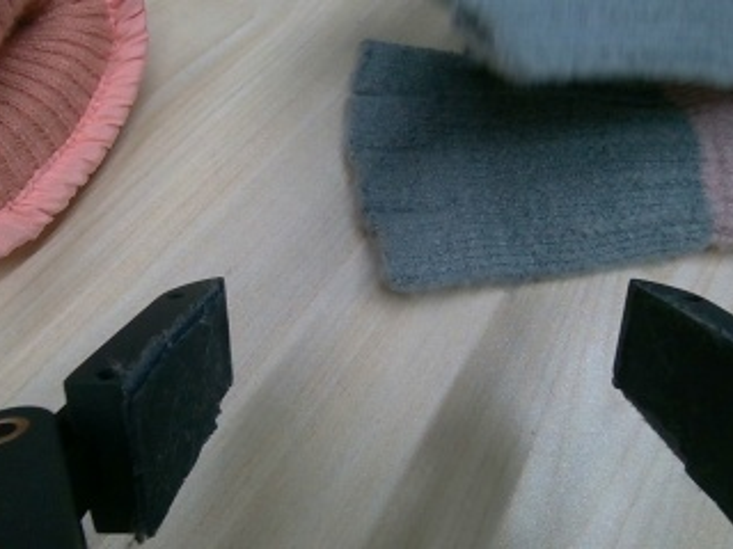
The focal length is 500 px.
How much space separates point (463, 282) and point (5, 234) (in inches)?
4.35

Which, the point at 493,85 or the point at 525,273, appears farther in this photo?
the point at 493,85

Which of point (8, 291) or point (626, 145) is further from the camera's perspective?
point (626, 145)

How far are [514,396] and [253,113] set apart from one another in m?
0.115

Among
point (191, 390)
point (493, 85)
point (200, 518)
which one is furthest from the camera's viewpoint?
point (493, 85)

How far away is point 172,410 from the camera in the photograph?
69mm

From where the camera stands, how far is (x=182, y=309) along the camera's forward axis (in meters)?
0.075

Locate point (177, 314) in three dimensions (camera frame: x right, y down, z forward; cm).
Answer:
(-2.8, 0.6, 7.4)

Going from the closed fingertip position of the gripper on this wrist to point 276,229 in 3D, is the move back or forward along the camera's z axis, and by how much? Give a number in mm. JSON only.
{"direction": "forward", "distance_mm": 27}

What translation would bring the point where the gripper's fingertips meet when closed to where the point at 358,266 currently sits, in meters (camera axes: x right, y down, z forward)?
(-0.015, -0.010, 0.024)

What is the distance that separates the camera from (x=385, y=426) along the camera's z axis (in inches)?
4.66

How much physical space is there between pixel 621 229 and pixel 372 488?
3.93 inches

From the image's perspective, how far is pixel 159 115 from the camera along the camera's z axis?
0.154 meters

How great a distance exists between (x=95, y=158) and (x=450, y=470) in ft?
0.395

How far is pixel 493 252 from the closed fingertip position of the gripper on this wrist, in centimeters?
3.3

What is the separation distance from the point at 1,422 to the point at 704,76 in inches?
6.11

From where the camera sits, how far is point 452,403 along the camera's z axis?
4.83 inches

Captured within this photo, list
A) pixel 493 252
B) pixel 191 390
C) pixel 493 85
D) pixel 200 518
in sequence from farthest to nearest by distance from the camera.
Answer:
pixel 493 85
pixel 493 252
pixel 200 518
pixel 191 390

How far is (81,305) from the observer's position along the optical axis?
0.125m

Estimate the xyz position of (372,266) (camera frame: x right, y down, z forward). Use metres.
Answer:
(0.002, -0.002, 0.138)

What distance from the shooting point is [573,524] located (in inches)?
4.43

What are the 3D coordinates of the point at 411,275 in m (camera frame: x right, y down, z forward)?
(0.011, 0.000, 0.127)

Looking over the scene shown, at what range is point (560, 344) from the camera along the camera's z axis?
133 mm

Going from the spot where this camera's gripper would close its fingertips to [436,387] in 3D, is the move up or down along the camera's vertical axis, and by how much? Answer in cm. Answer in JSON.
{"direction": "down", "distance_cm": 2.1}

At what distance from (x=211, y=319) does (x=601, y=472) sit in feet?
0.324

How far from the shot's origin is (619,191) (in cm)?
14.3
